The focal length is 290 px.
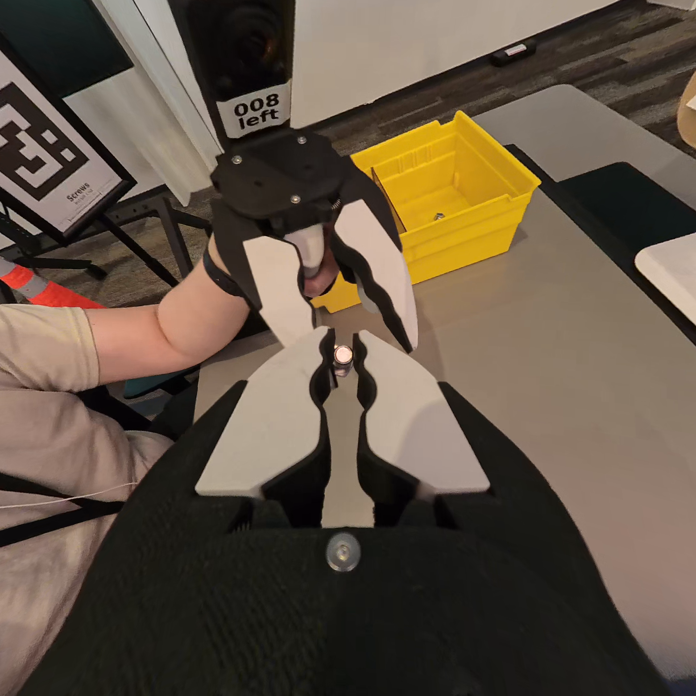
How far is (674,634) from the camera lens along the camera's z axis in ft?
0.67

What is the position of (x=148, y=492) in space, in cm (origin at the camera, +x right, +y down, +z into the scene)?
(-4.3, 3.1, 6.3)

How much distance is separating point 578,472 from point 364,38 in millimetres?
2894

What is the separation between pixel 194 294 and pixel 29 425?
0.733ft

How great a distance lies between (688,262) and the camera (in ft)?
1.08

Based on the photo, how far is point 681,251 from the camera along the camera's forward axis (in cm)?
33.7

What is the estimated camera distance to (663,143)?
0.43 meters

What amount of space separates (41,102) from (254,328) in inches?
27.60

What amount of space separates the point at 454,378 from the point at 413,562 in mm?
311

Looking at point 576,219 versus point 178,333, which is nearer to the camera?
point 178,333

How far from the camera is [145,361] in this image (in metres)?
0.38

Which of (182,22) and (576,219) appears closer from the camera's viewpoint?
(182,22)

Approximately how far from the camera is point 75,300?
4.825ft

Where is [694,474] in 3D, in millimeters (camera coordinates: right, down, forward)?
(290, 106, 244)

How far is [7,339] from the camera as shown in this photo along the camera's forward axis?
0.31 meters

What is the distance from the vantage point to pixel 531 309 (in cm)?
35.6

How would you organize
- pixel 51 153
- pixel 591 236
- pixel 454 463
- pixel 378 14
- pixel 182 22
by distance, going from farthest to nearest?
pixel 378 14
pixel 51 153
pixel 591 236
pixel 182 22
pixel 454 463

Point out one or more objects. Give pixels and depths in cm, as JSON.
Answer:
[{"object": "sign stand", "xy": [37, 158], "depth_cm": 62.6}, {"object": "yellow bin", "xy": [471, 233], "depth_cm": 35.6}, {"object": "orange cone", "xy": [45, 290], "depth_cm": 137.8}, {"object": "bolt", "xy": [342, 357], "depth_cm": 13.3}]
